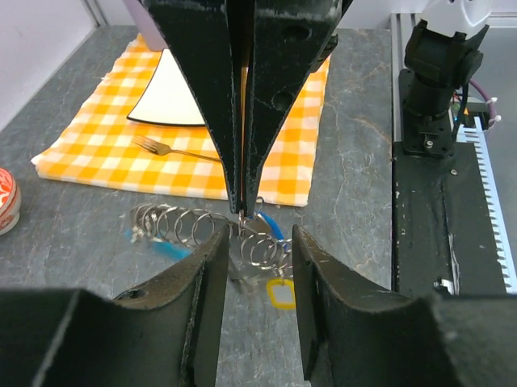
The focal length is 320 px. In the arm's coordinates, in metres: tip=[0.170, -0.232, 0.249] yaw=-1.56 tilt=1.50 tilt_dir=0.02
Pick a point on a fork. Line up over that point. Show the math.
Fork: at (174, 150)
Where the gripper would land: (292, 337)
Error right in the image ≈ -0.171 m
Error up in the image ≈ 0.282 m
Image right, in the arm's axes = (cos(yaw), sin(yaw)) = (cos(-1.56), sin(-1.56)) = (0.011, -1.000)
Image up, in the arm's axes = (-sin(yaw), cos(yaw)) = (1.000, 0.011)
Move = error right × image right + error up × image up = -0.171 × (0.011, -1.000) + 0.282 × (1.000, 0.011) = (0.280, 0.174) m
Goal = tip + move = (0.170, -0.232) + (0.280, 0.174) = (0.450, -0.058) m
Length of the move = √(0.280² + 0.174²) = 0.330 m
Lined up to begin with (within 0.02 m)? 0.330 ≥ 0.02, so no
